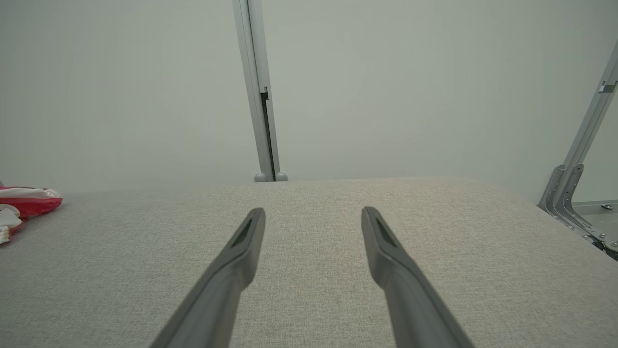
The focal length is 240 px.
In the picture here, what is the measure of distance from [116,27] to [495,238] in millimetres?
934

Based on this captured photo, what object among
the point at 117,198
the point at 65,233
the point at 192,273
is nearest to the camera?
the point at 192,273

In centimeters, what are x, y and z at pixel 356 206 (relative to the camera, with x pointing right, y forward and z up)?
(7.2, 35.3, -4.9)

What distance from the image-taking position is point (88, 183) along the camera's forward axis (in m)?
0.81

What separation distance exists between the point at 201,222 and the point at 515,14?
87.3 centimetres

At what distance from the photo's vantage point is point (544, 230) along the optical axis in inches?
11.69

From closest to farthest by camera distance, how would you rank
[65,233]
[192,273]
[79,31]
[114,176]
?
1. [192,273]
2. [65,233]
3. [79,31]
4. [114,176]

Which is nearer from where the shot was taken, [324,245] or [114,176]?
[324,245]

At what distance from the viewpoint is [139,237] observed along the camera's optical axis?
11.72 inches

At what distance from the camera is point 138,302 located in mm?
208

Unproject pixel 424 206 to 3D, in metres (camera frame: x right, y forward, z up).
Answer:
(0.173, 0.352, -0.048)

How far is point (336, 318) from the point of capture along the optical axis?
7.54 inches

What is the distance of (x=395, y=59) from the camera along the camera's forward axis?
0.66m

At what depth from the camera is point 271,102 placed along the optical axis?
709mm

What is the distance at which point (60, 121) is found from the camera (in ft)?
2.38

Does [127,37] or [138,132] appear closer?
[127,37]

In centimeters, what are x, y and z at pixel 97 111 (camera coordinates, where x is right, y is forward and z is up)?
(-63.6, 71.3, 18.9)

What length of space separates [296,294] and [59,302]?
0.758ft

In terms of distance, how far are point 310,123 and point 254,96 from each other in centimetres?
17.8

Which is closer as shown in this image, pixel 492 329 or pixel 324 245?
pixel 492 329

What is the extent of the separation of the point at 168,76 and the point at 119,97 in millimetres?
169

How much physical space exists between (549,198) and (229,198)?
3.596 ft

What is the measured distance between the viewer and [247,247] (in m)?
0.08
